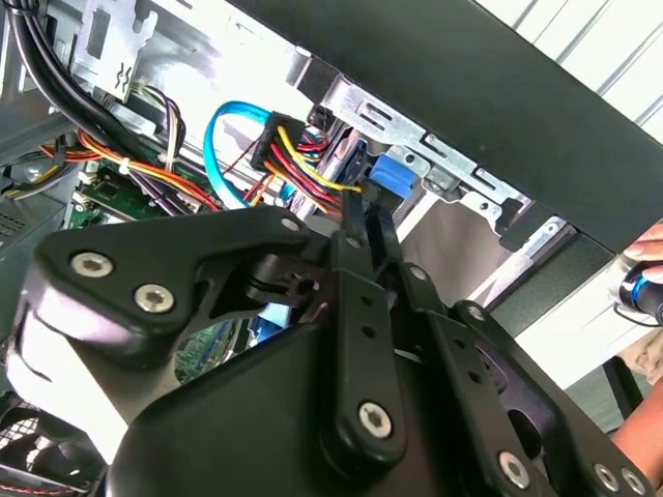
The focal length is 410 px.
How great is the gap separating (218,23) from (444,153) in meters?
0.083

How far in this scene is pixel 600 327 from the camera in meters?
0.396

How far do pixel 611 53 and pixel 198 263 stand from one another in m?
0.318

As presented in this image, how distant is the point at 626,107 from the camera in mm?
290

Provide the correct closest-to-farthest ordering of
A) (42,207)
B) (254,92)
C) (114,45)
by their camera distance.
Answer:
(114,45) → (254,92) → (42,207)

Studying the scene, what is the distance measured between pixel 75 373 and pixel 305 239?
62mm

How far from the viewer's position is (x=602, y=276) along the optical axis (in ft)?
1.191

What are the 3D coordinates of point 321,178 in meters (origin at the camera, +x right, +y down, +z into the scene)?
(-0.003, -0.026, 0.156)

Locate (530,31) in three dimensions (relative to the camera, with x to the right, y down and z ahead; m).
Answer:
(0.132, -0.142, 0.268)

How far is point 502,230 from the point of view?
16.0 centimetres

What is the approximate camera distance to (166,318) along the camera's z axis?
6.8cm

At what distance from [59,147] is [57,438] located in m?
0.233

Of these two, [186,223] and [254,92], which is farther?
[254,92]

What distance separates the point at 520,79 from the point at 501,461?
0.343 feet

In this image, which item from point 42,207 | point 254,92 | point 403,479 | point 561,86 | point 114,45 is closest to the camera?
point 403,479

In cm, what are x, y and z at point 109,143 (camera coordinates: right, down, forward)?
(-12.0, -5.6, 22.1)

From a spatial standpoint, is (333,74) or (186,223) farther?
(333,74)

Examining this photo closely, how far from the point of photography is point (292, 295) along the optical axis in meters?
0.114

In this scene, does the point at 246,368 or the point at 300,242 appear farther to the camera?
the point at 300,242

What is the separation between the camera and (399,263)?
0.430 ft

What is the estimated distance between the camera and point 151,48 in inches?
11.24

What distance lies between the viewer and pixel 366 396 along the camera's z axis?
0.067 meters

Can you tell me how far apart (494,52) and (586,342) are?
389mm
